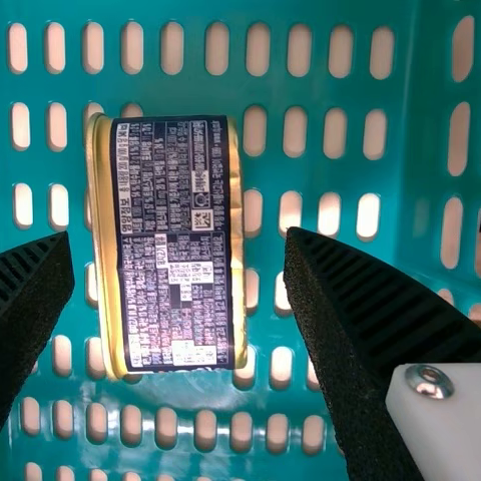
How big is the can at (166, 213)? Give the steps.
Actual size ≈ 8.9 cm
Edges: (159, 117), (179, 370)
Apparent size = √((179 - 159)² + (370 - 117)²) = 254 px
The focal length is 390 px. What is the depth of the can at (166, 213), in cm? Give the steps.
Distance = focal length × actual size / apparent size = 390 × 8.9 / 254 = 13.7 cm
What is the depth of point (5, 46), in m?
0.177
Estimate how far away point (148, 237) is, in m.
0.132
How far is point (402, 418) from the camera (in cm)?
6.3
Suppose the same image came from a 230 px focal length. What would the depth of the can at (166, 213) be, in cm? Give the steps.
Distance = focal length × actual size / apparent size = 230 × 8.9 / 254 = 8.1 cm
